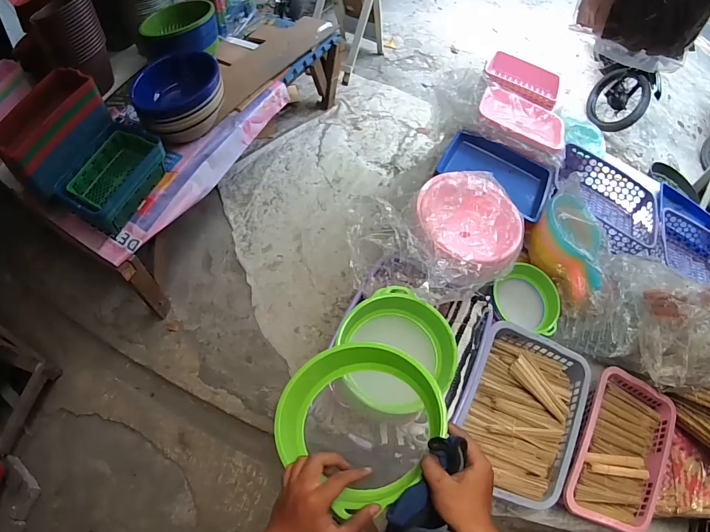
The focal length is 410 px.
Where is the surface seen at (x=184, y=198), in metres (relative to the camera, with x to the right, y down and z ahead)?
(-0.577, -0.229, 1.298)

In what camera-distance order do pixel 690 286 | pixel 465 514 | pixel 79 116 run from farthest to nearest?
pixel 79 116, pixel 690 286, pixel 465 514

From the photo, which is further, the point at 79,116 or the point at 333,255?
the point at 333,255

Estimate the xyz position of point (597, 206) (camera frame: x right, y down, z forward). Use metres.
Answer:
(0.918, -0.232, 1.357)

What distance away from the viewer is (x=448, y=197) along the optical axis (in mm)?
956

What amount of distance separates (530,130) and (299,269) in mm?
1000

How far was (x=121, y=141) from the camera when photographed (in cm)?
118.8

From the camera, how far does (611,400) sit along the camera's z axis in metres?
0.92

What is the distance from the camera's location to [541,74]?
1409 mm

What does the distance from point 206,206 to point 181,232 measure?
15.5cm

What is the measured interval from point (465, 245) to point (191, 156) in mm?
966

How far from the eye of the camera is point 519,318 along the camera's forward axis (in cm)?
112.4

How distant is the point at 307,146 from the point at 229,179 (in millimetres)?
407

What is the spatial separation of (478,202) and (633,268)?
0.56 metres

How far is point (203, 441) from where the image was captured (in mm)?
1278

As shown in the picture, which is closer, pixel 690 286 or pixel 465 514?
pixel 465 514

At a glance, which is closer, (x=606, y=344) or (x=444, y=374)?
(x=444, y=374)

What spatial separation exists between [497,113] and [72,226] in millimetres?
1455

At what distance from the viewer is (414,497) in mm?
408

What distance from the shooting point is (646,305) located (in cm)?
91.1

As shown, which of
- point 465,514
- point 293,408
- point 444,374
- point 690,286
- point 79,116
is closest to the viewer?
point 465,514

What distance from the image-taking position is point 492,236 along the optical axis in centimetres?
86.6

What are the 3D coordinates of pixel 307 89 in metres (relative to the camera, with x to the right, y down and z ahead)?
(-0.264, -0.961, 2.090)
